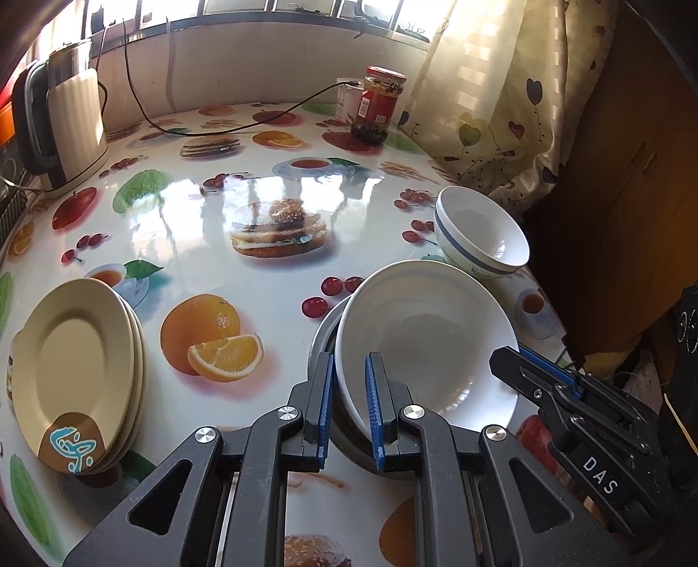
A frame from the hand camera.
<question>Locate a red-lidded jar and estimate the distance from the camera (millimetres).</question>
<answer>378,104, 345 mm</answer>
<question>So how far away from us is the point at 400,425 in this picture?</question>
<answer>75 mm</answer>
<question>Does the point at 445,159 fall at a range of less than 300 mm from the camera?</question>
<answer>no</answer>
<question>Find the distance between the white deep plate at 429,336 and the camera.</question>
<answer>158 mm</answer>
